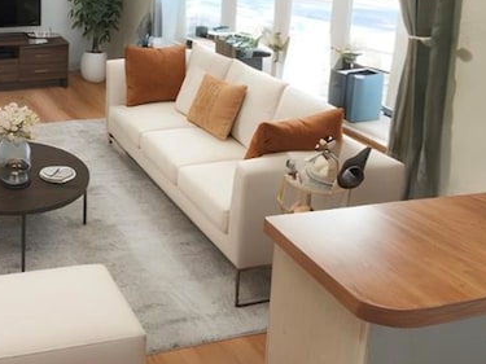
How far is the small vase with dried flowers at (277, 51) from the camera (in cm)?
493.0
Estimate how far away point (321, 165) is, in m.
2.69
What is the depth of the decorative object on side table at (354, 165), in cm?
246.5
